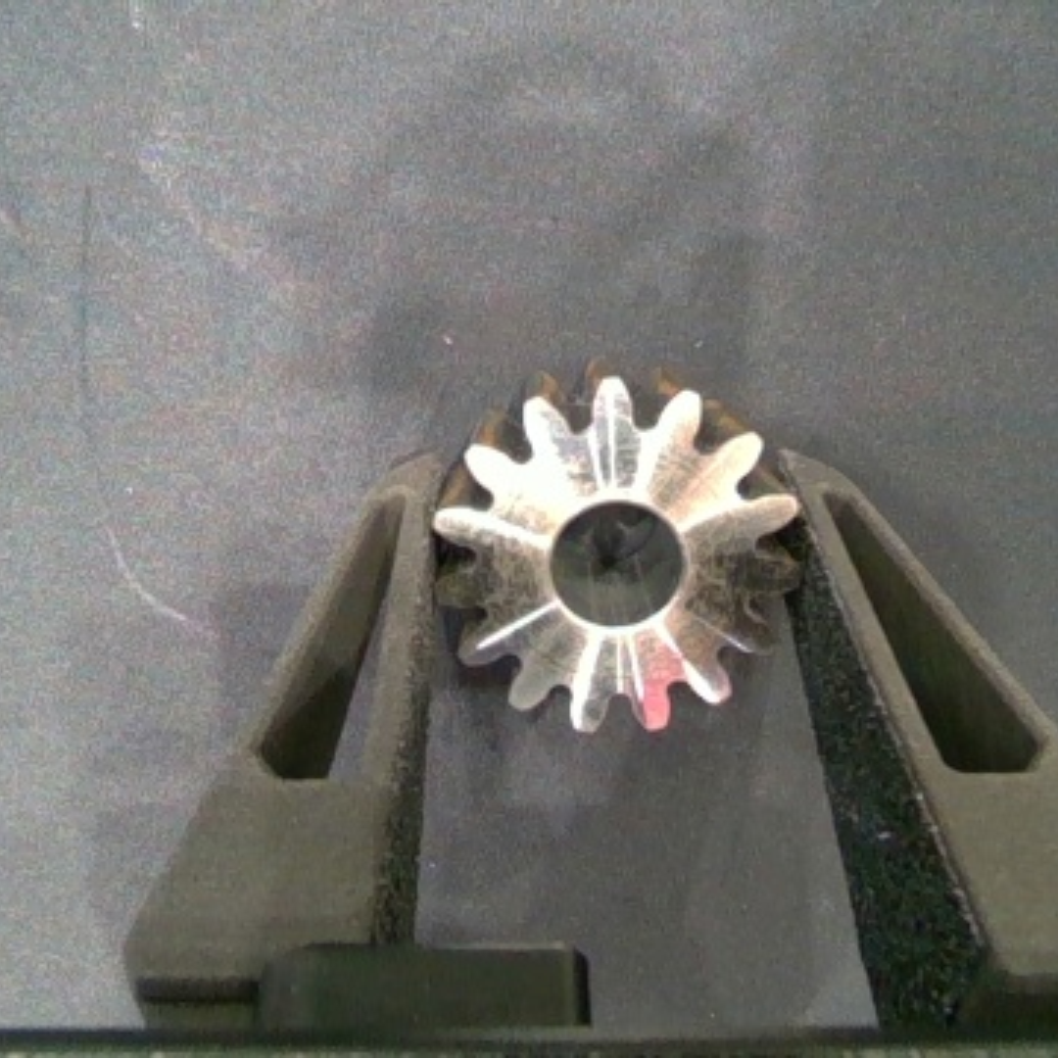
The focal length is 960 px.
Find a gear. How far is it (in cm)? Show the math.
Pixel: (615, 577)
Opposite edges: (617, 377), (617, 697)
Span in pixels = 697 − 377 = 320 px
Physical span ≈ 3.7 cm
Depth = focal length × physical span ÷ span in pixels = 960 × 3.7 ÷ 320 = 11.1 cm
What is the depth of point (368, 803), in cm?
7.3
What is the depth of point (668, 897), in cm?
15.0
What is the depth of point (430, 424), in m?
0.129
